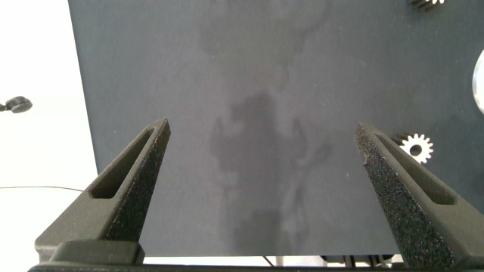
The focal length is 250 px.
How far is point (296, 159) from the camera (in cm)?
34.2
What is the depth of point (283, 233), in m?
0.360
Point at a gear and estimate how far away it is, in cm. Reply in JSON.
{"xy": [416, 144], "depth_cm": 30.6}
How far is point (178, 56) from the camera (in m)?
0.326
